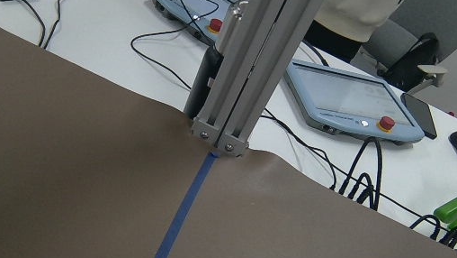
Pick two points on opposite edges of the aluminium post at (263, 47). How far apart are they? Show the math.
True span ~ 6.2 cm
Endpoints: (235, 32), (290, 62)
Span in pixels = sqrt((290 - 235)**2 + (62 - 32)**2) = 63 px
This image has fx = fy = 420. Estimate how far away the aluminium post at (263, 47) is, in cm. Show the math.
Distance = focal length * true span / span in pixels = 420 * 6.2 / 63 = 41.3 cm
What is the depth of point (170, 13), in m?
0.92
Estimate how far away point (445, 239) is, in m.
0.63
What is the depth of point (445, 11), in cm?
189.1
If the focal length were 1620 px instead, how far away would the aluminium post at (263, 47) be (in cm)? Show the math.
Distance = focal length * true span / span in pixels = 1620 * 6.2 / 63 = 159.4 cm
